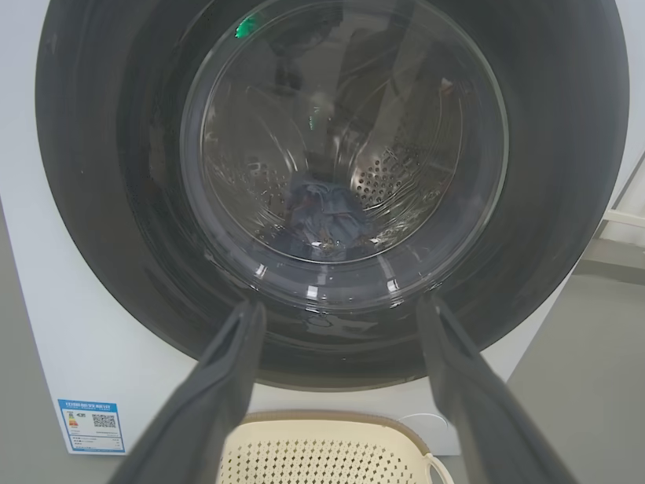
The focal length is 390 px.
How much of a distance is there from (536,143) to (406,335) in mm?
223

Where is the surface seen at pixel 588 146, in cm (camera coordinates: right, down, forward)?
(22.1, -8.0, 30.1)

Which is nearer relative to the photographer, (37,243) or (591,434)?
(37,243)

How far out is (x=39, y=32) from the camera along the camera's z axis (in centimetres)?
27.1

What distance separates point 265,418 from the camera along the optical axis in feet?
1.560

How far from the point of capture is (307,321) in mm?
391

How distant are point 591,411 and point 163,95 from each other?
899mm

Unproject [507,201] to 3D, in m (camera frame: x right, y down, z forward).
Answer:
(0.172, -0.037, 0.343)

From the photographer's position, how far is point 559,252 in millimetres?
349

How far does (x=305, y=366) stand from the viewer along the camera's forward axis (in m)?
0.396

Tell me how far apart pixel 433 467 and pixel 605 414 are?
19.60 inches

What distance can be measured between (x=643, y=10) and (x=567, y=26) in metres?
0.101

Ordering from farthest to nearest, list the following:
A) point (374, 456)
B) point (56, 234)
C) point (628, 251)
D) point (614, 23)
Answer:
point (628, 251), point (374, 456), point (56, 234), point (614, 23)

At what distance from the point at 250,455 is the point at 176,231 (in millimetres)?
312

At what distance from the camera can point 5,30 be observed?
268 mm

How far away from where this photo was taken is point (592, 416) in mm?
708

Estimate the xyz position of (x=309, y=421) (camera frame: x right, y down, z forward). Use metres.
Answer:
(-0.016, 0.225, 0.484)

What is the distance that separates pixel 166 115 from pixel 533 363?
86.4 cm

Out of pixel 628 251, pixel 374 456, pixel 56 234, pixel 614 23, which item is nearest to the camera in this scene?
pixel 614 23

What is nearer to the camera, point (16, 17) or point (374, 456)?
point (16, 17)

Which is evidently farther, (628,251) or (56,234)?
(628,251)

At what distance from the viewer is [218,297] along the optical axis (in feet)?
1.213

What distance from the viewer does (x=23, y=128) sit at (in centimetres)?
30.5
